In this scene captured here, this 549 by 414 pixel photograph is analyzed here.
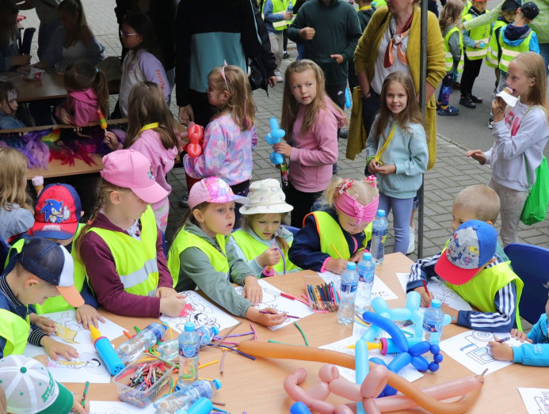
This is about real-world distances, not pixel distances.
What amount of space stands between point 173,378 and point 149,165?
1152 millimetres

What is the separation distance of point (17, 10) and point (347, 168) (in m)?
4.03

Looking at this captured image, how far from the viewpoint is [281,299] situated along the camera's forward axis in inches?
143

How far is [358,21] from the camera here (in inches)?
278

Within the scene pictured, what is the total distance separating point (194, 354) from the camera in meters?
2.99

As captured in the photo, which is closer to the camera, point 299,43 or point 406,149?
point 406,149

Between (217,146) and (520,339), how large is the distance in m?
2.42

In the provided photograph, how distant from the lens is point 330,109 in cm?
513

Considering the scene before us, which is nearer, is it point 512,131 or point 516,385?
point 516,385

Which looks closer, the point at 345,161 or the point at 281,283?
the point at 281,283

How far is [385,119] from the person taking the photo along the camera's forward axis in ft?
16.9

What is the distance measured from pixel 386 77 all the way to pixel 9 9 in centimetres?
445

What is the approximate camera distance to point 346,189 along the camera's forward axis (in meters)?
3.95

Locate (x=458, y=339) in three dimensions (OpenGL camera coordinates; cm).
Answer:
(85, -61, -338)

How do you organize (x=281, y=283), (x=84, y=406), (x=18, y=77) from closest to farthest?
(x=84, y=406) → (x=281, y=283) → (x=18, y=77)

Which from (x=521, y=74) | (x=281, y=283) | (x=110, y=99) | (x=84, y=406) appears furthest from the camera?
(x=110, y=99)

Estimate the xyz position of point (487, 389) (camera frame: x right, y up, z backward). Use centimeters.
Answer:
(89, -76, -305)

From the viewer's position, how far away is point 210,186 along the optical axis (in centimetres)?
372

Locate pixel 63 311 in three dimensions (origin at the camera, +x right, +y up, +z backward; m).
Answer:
(-1.03, -0.51, -3.44)

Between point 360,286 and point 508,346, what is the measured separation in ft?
2.52

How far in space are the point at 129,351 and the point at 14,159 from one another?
6.05ft

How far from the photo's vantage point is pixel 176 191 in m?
6.93

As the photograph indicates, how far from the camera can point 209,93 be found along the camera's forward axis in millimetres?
5079
